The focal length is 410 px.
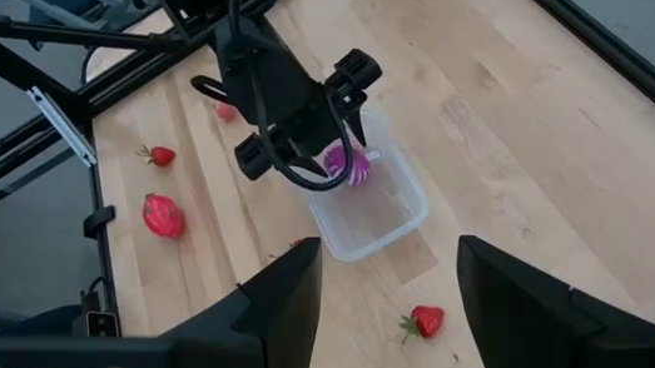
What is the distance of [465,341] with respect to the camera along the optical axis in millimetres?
406

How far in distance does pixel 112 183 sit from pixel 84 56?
34.1 centimetres

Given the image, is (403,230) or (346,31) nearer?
(403,230)

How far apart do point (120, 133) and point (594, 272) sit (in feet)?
2.473

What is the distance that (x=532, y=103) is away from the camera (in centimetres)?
48.3

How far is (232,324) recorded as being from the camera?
6.2 cm

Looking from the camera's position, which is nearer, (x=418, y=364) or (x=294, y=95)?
(x=294, y=95)

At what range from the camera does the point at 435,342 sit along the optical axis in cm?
41.6

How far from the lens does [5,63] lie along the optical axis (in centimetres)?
65.5

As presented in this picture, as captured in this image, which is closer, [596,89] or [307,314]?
[307,314]

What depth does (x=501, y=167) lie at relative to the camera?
1.527ft

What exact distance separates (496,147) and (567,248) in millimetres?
141

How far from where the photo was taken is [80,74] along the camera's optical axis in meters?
0.831

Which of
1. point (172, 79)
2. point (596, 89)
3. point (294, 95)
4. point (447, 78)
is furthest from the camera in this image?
point (172, 79)

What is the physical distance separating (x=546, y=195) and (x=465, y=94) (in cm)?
17.0

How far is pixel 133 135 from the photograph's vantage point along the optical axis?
728mm

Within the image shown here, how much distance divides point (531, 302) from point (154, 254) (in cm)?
61.1

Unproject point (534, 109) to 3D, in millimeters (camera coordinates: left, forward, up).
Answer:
(-254, 479, 91)

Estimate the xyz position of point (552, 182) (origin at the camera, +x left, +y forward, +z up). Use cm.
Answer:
(-25.3, 43.7, 0.2)

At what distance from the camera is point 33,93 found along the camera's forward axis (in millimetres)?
703

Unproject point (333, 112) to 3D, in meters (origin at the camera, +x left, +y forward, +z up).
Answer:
(-0.006, 0.373, 0.066)

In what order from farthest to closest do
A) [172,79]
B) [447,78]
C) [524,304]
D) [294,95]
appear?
1. [172,79]
2. [447,78]
3. [294,95]
4. [524,304]

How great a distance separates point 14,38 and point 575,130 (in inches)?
31.96
